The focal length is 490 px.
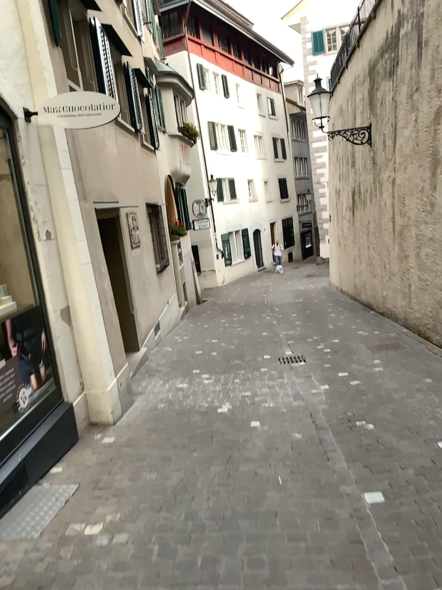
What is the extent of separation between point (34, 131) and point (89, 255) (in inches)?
44.3

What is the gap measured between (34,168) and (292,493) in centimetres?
307

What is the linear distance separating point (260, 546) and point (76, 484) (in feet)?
4.68

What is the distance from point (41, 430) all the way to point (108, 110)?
2.54 metres

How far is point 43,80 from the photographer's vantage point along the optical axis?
13.1 feet

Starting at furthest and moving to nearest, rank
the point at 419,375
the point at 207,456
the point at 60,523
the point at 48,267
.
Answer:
the point at 419,375, the point at 48,267, the point at 207,456, the point at 60,523

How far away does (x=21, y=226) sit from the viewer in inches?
151

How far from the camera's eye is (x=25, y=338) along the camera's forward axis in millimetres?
3584

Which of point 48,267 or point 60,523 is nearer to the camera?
point 60,523

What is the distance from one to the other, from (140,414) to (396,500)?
2.53 meters

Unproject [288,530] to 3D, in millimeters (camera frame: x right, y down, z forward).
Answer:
(347, 1246, 2596)

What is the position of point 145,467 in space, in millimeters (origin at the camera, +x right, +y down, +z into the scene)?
(-542, 1230, 3477)

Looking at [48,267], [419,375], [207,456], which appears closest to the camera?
[207,456]

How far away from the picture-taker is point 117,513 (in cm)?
286

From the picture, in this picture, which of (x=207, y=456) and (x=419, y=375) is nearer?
(x=207, y=456)

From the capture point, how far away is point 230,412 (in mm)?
4531

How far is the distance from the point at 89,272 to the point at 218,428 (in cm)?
178

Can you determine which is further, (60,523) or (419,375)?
(419,375)

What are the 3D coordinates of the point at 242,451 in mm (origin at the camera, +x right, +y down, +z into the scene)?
(147, 1176, 3660)

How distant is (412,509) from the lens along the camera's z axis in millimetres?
2668

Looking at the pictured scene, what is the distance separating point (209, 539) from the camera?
2.55 m

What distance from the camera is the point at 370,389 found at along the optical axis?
4.76m

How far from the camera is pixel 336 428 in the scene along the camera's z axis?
396 cm
